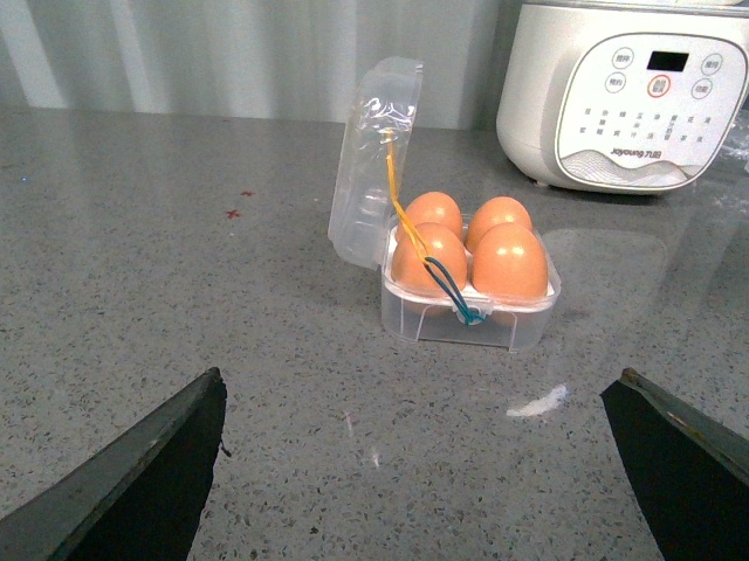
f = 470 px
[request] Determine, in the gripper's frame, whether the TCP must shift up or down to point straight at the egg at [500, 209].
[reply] down
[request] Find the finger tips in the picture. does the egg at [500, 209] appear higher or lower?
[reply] higher
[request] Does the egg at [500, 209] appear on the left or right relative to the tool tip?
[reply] right
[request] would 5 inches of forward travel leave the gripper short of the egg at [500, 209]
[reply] yep
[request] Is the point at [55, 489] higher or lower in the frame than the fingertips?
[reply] lower
